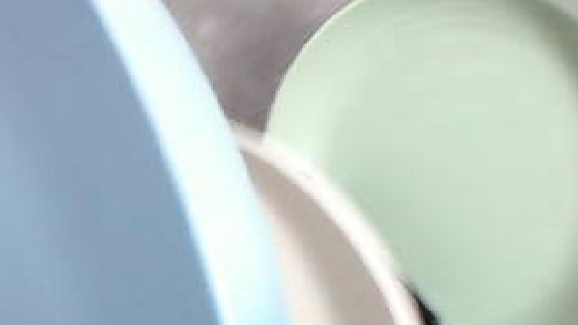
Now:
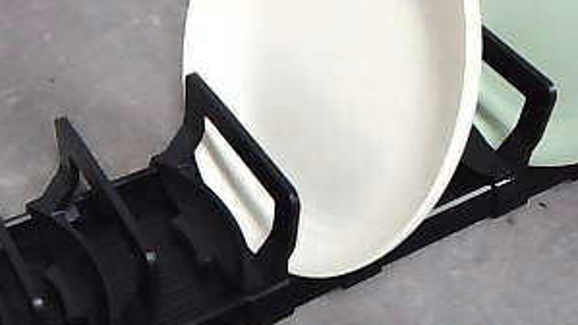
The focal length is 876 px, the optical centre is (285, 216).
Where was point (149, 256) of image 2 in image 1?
out of view
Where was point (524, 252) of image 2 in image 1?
out of view
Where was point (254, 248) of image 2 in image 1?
out of view
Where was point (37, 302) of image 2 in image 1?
out of view
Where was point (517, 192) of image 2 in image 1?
out of view
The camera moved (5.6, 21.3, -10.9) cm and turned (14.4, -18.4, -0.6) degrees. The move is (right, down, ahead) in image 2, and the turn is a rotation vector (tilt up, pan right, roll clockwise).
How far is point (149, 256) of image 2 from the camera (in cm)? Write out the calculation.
In image 1: out of view, so can't triangulate
Depth ≈ 36.7 cm
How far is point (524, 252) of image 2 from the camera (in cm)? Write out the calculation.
In image 1: out of view, so can't triangulate
Depth ≈ 47.0 cm
